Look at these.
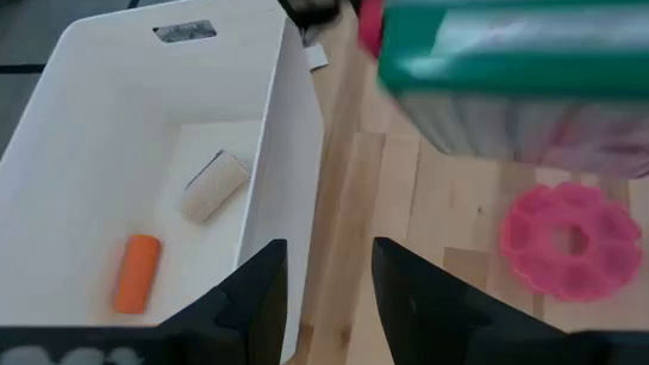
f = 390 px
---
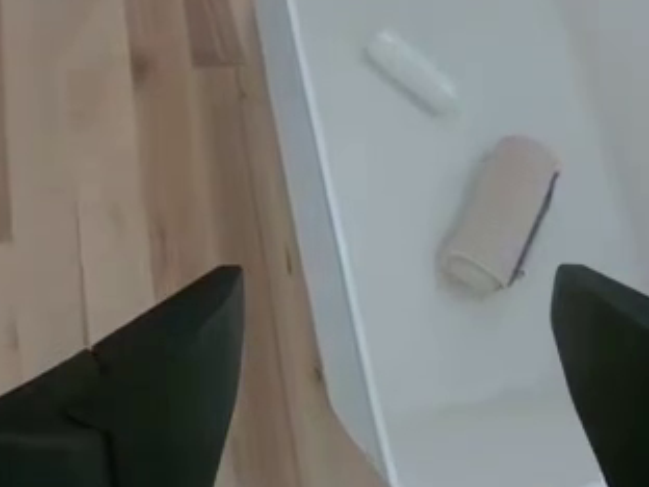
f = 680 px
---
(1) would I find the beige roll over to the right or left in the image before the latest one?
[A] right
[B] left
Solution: [B]
